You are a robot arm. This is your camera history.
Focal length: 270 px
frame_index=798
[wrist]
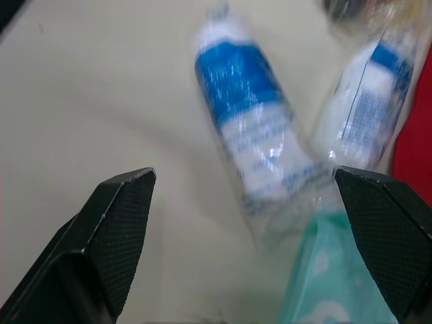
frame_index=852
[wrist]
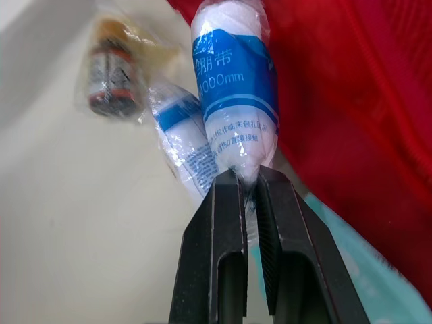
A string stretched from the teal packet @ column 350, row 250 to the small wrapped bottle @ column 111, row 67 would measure 16.3 centimetres.
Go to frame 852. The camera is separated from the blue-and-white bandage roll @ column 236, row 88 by 10.1 centimetres.
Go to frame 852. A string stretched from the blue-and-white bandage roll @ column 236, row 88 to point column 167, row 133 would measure 4.6 centimetres.
